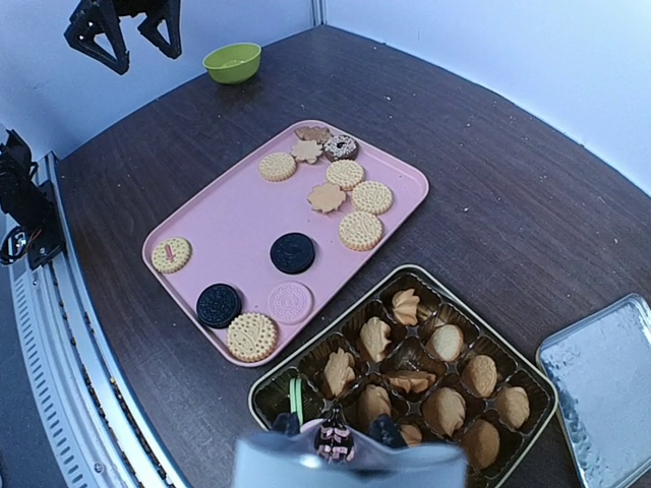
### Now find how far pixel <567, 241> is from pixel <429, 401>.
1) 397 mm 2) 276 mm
2) 276 mm

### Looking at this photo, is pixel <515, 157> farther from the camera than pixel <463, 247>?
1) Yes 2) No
1) Yes

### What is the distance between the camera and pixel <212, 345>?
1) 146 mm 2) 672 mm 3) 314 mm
3) 314 mm

